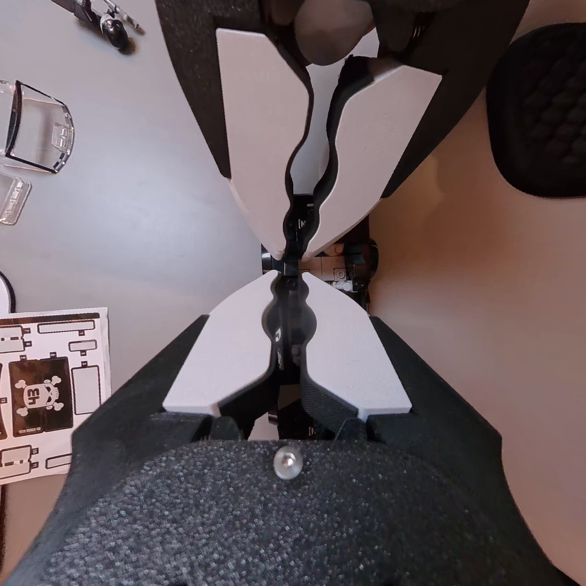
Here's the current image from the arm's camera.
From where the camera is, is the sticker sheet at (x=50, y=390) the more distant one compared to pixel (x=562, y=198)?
No.
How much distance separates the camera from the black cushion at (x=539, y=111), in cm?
About 18.2cm.
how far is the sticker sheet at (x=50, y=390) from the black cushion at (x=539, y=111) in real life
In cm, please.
About 39.7cm.
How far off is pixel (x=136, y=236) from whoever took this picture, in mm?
About 173mm.
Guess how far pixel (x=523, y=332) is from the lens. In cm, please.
About 20.1cm.
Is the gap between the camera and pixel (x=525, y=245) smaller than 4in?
No.
